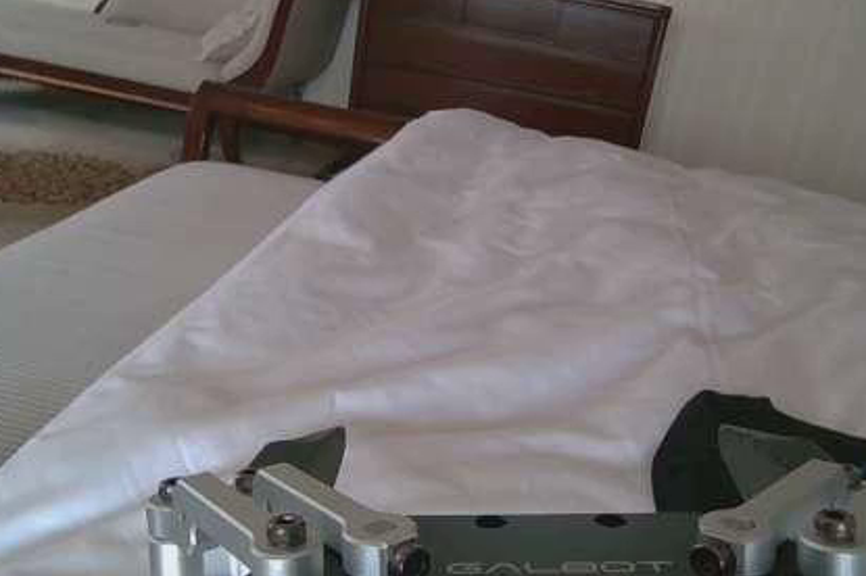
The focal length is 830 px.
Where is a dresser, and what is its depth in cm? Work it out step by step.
Position in the image: (543, 55)
Endpoints: (360, 27), (656, 67)
Size in the image = sqrt((656 - 360)^2 + (67 - 27)^2) = 299 px
Real size ≈ 113.4 cm
Distance from the camera = focal length * real size / size in the image = 830 * 113.4 / 299 = 314.8 cm
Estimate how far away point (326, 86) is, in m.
3.672
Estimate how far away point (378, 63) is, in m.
3.193
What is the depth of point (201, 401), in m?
0.548
